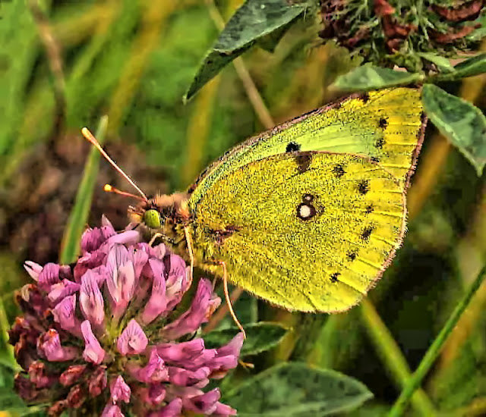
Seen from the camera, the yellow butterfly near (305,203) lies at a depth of 5 in.
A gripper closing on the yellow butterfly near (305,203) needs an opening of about 1 in.
